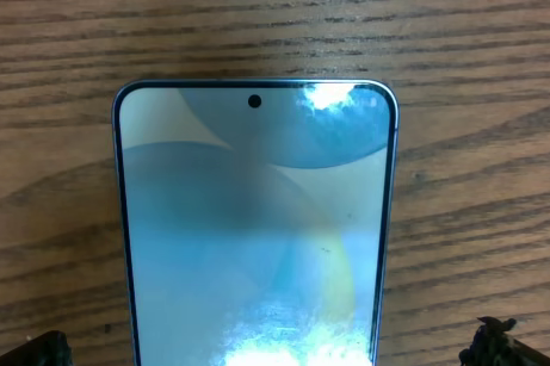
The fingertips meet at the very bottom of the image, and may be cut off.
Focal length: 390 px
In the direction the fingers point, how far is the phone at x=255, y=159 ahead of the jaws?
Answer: Around 29 millimetres to go.
